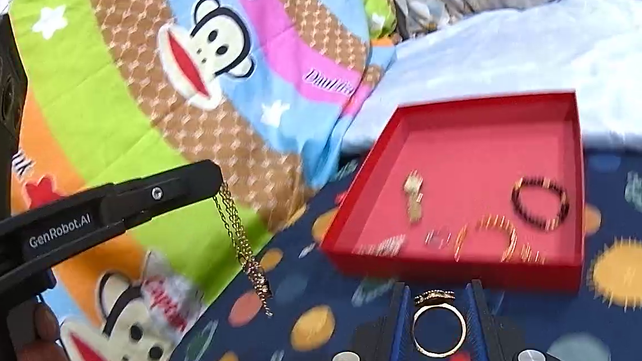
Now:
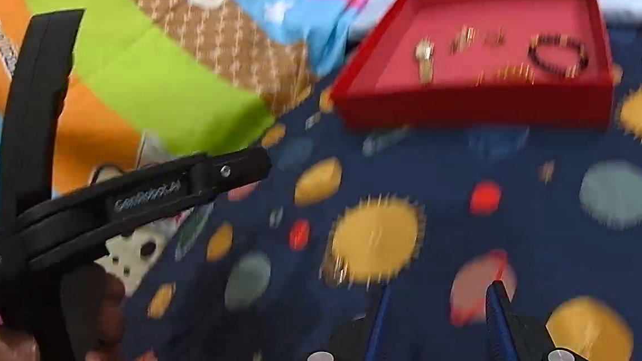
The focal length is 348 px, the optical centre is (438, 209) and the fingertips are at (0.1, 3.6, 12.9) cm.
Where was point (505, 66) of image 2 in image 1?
[488, 216]
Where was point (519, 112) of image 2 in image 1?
[496, 280]
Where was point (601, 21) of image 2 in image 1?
[583, 159]
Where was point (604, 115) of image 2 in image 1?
[574, 284]
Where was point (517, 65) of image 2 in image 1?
[499, 217]
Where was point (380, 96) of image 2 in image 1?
[365, 256]
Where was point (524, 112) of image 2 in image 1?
[500, 280]
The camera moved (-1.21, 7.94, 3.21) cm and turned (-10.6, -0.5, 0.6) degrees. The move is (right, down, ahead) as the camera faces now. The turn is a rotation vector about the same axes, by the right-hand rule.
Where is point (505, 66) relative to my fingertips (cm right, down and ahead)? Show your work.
Same point in image 1: (488, 216)
Lens distortion: too large to triangulate
Depth: about 31.5 cm
Right of the camera: about 6.5 cm
Down from the camera: about -14.0 cm
From the fingertips = (right, down, depth) - fingertips = (6.5, -14.0, 31.5) - (0.1, 3.6, 12.9) = (6.4, -17.6, 18.6) cm
Between the fingers? no
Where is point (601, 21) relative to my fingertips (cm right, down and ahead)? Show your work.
Same point in image 1: (583, 159)
Lens distortion: too large to triangulate
Depth: about 23.9 cm
Right of the camera: about 13.8 cm
Down from the camera: about -15.9 cm
From the fingertips = (right, down, depth) - fingertips = (13.8, -15.9, 23.9) - (0.1, 3.6, 12.9) = (13.7, -19.5, 11.0) cm
Between the fingers? no
